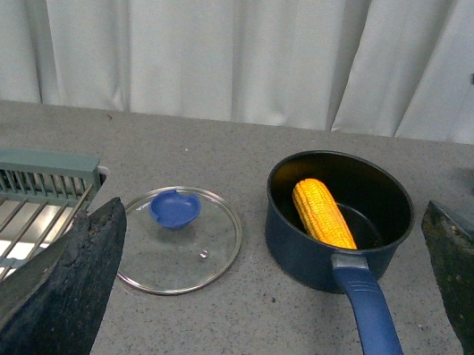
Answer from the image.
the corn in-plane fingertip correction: Right: 0.09m / down: 0.22m.
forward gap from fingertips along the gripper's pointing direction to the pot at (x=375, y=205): 0.29m.
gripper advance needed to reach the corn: 0.25m.
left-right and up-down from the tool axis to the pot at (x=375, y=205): Right: 0.17m / down: 0.24m.
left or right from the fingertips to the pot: Right.
